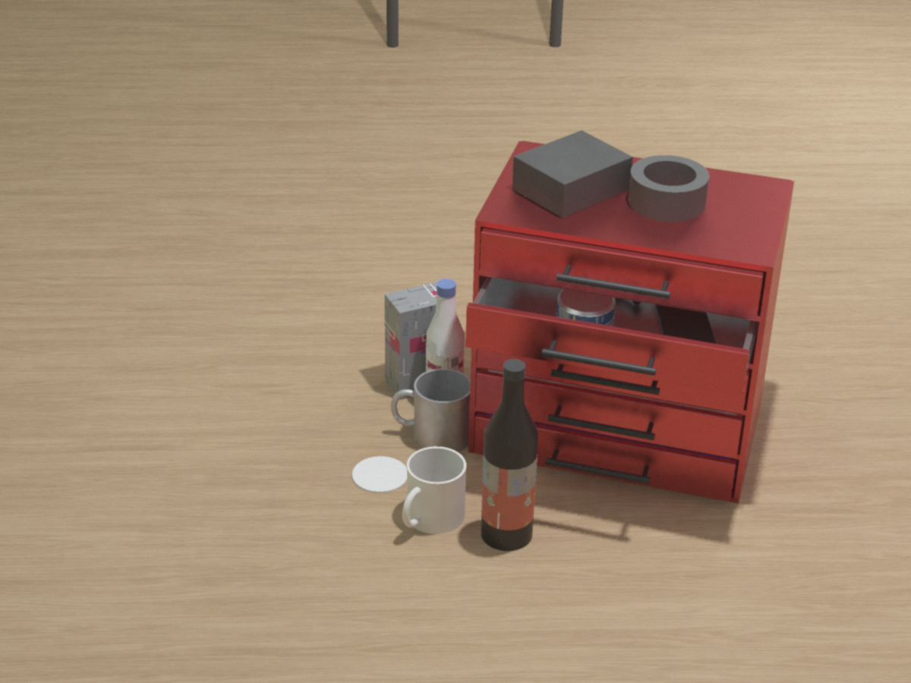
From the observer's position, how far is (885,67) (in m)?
3.786

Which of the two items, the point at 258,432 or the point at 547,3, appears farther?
the point at 547,3

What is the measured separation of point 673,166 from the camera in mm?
2394

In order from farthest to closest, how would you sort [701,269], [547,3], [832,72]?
[547,3] > [832,72] > [701,269]

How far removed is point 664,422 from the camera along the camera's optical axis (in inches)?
95.15

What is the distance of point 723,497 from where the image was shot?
96.89 inches

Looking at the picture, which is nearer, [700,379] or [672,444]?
[700,379]

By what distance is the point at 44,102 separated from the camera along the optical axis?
11.670ft

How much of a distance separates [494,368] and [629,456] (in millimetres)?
243

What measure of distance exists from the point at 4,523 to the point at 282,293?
72.8 cm

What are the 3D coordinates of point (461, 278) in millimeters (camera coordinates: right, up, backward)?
(10, 114, -2989)

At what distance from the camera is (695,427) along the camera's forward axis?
2407mm

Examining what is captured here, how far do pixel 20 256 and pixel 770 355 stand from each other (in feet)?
4.487

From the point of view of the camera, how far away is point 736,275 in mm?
2251

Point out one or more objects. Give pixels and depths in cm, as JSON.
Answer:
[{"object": "mug", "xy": [439, 409], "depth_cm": 251.1}, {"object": "coaster", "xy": [379, 474], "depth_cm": 251.0}]

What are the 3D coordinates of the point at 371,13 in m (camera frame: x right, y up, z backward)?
(-0.203, 0.796, -3.991)

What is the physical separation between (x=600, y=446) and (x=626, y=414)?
76 mm

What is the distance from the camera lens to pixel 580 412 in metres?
2.450
